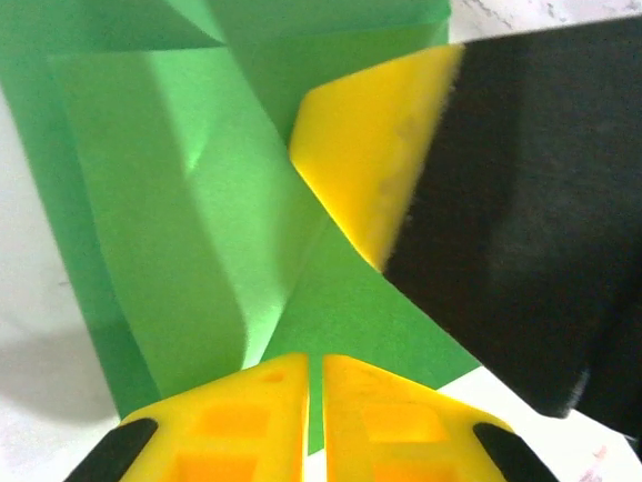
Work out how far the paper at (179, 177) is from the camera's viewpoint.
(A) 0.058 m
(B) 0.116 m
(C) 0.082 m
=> (C)
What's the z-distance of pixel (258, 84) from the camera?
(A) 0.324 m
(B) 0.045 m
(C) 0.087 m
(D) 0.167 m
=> (C)
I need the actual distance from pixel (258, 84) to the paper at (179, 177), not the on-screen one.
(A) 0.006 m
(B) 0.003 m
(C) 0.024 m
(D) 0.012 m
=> (C)
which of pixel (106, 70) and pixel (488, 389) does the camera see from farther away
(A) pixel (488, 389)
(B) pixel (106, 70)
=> (A)
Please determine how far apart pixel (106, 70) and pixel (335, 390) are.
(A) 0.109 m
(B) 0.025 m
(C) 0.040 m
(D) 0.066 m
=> (D)
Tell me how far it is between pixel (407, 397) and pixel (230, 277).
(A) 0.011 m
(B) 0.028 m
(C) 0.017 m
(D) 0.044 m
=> (D)
